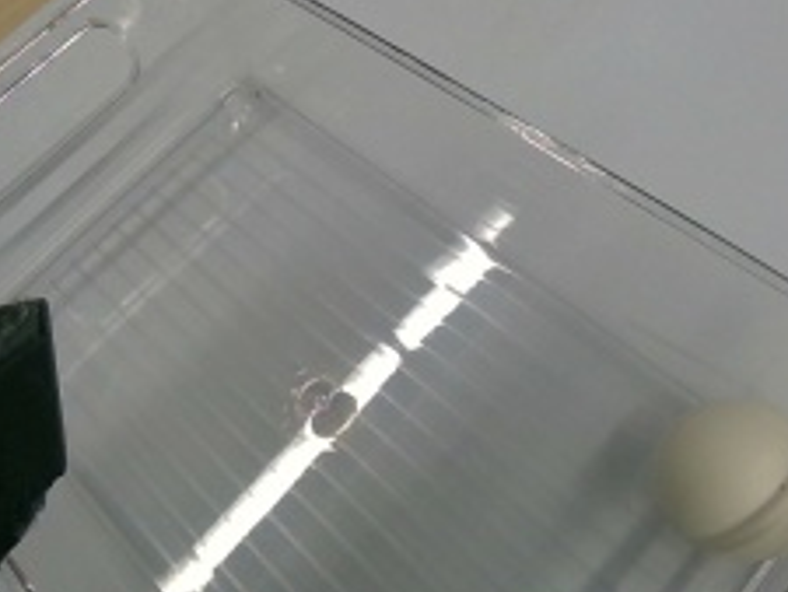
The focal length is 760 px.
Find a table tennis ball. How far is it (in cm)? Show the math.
Position in the image: (737, 499)
Endpoints: (707, 407), (760, 559)
Size in the image = √((760 − 707)² + (559 − 407)²) = 161 px
Actual size ≈ 3.7 cm
Distance = focal length × actual size / size in the image = 760 × 3.7 / 161 = 17.5 cm
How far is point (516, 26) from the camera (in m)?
0.312
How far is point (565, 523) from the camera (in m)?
0.225
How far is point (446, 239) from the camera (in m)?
0.273
